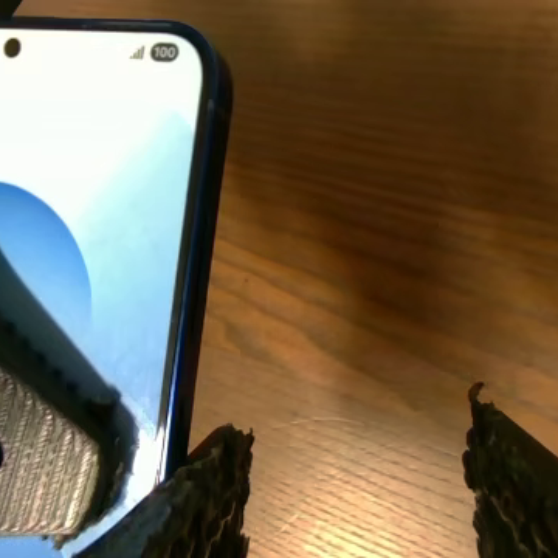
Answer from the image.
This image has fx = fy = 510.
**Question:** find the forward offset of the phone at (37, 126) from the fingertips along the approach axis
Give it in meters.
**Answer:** 0.020

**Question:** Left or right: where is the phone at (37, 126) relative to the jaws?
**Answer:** left

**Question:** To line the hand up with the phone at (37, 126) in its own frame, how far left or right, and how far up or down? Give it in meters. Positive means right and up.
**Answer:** (-0.053, 0.059)

